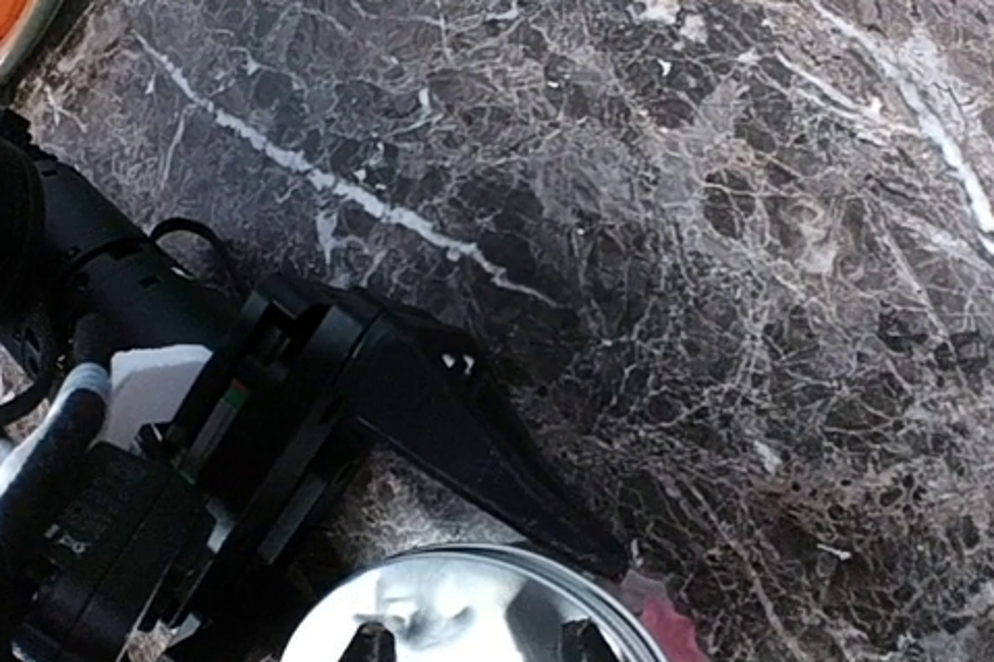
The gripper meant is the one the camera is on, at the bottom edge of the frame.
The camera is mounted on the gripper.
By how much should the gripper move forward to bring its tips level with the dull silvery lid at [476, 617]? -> It's 18 millimeters.
